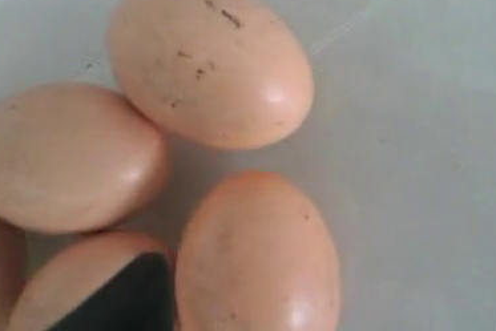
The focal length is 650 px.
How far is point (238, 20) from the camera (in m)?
0.16
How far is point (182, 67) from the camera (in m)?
0.16
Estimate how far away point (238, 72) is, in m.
0.16
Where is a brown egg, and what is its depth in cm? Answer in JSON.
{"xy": [206, 60], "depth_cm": 15.6}
